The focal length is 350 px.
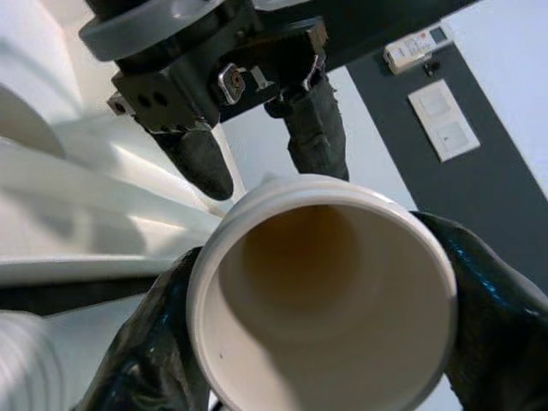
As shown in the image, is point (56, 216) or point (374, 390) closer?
point (374, 390)

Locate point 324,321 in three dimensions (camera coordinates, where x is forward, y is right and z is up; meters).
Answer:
(0.100, 0.015, -0.035)

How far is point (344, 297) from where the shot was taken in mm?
103

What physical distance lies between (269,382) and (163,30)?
0.100 metres

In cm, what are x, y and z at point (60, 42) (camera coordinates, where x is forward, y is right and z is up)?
(26.3, -16.2, 11.9)

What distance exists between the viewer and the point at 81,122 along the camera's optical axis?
0.837 feet

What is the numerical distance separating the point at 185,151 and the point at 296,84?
68mm

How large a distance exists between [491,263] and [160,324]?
2.45 inches

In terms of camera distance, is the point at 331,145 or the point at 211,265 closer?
the point at 211,265

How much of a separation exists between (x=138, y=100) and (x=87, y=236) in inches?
3.81

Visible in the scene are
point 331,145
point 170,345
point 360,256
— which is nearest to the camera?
point 170,345

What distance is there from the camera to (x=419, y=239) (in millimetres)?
67

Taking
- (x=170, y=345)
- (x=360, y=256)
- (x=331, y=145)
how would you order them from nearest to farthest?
(x=170, y=345), (x=360, y=256), (x=331, y=145)

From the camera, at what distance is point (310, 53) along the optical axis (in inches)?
4.90

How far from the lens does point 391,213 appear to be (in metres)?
0.064

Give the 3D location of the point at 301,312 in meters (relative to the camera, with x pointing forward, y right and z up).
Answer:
(0.104, 0.008, -0.034)

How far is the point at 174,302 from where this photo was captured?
0.068m

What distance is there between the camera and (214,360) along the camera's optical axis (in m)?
0.069

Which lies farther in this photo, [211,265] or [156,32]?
[156,32]

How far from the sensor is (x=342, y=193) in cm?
6.3

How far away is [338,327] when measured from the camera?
0.317 feet

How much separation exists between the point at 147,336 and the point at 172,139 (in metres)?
0.115

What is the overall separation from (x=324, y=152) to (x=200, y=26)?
0.213ft
